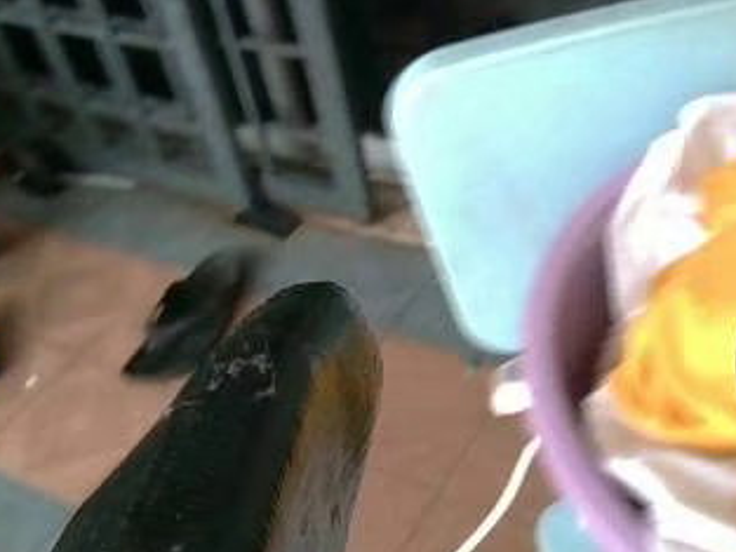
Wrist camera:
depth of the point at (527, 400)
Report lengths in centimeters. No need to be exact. Around 38cm.
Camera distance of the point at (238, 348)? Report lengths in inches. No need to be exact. Around 3in.
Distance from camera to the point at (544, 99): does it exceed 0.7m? No.
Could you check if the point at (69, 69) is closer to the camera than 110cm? No.
